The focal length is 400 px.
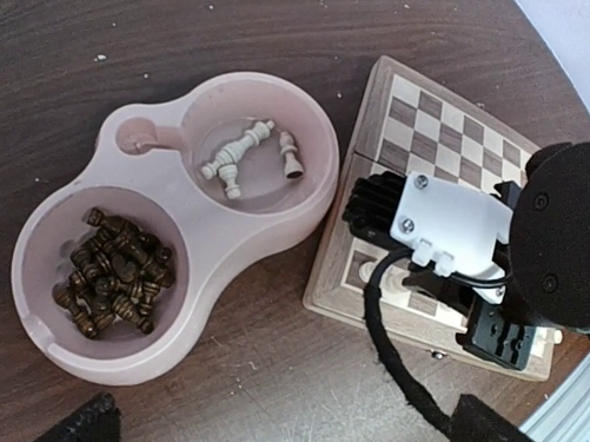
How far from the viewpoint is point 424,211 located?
0.187 metres

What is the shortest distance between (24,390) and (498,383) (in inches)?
17.45

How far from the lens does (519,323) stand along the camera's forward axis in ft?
0.650

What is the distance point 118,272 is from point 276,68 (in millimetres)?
258

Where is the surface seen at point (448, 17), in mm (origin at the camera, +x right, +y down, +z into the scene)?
(235, -308, 520)

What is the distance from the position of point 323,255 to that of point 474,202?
15.2 centimetres

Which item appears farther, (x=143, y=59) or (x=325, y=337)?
(x=143, y=59)

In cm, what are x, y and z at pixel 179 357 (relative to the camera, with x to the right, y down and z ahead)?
(-8.6, 10.3, 27.8)

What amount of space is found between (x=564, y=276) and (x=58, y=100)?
399 mm

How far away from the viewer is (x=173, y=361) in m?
0.271

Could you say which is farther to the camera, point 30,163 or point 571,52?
point 571,52

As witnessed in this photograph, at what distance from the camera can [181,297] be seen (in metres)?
0.260

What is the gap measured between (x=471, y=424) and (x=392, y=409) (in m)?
0.268

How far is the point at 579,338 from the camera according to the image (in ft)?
1.343

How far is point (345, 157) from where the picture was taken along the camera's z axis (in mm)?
382

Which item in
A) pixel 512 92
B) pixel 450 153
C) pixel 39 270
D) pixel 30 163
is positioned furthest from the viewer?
pixel 512 92

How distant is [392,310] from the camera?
32.2 cm

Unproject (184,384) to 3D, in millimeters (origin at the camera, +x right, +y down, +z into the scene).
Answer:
(-85, 127, 282)

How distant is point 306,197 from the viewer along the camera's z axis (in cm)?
30.8

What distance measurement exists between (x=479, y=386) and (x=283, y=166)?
0.293 meters

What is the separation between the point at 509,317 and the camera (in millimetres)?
197

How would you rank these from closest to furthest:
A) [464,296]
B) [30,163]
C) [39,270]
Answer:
[464,296]
[39,270]
[30,163]

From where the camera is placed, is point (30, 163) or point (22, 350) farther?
point (30, 163)
